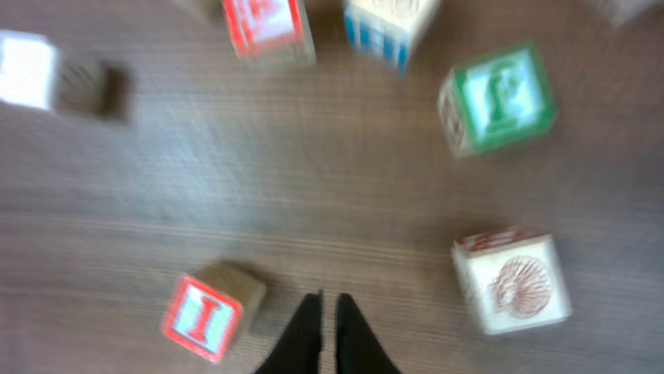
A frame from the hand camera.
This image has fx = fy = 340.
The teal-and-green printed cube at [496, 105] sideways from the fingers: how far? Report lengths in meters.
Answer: Right by 0.063 meters
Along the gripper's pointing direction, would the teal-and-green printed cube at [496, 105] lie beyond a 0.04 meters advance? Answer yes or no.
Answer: Yes
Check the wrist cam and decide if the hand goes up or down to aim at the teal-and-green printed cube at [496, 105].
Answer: Up
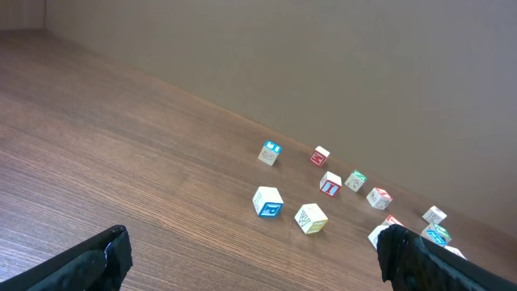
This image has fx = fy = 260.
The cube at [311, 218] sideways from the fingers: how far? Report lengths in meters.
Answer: Right by 0.072 meters
